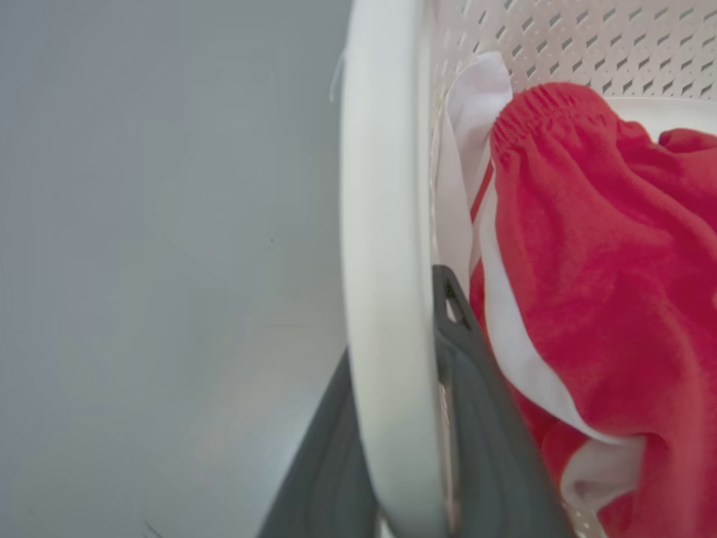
please estimate depth for pixel [184, 490]
Answer:
That's 9.1 inches.
Estimate the distance between the camera and pixel [169, 155].
Answer:
About 8.9 inches from the camera.
Quick one: depth of pixel [119, 440]?
Answer:
Roughly 9.2 inches from the viewpoint.
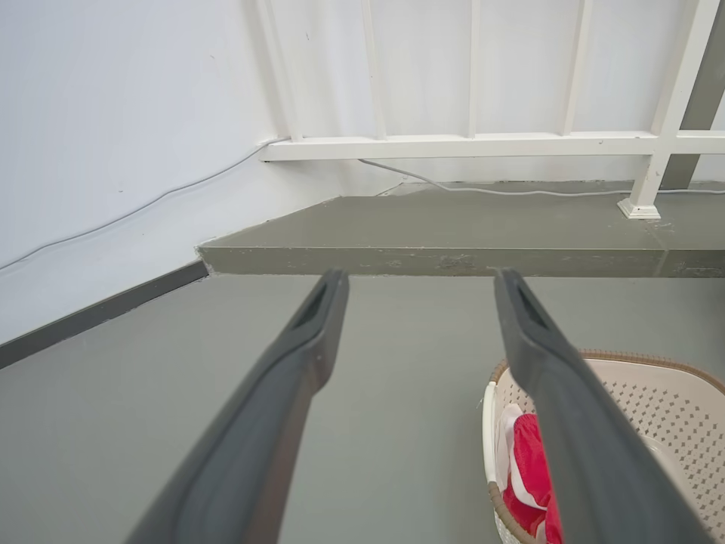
please estimate depth for pixel [486, 224]
Answer:
That's 31.8 inches.
Estimate the distance between the camera and pixel [709, 267].
Answer:
About 25.9 inches from the camera.
Quick one: depth of pixel [379, 431]?
Answer:
Roughly 21.7 inches from the viewpoint.
